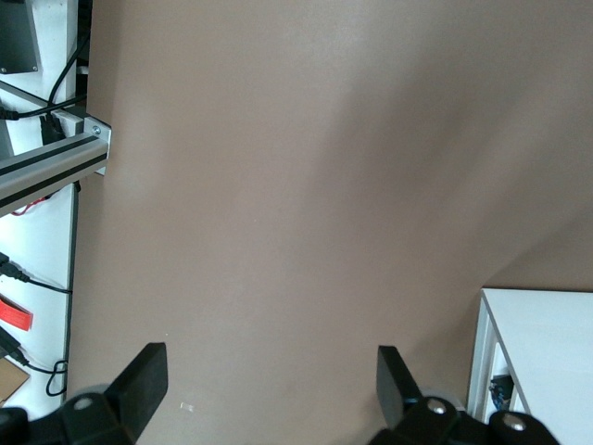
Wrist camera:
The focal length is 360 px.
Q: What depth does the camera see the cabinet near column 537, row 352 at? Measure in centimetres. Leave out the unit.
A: 38
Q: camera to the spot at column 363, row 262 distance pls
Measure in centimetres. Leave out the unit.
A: 51
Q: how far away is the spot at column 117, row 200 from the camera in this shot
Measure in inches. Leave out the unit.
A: 22
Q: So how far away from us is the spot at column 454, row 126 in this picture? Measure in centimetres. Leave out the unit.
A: 41
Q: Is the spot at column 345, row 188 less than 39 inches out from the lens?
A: yes
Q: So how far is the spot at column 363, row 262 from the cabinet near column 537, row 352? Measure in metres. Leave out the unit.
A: 0.23
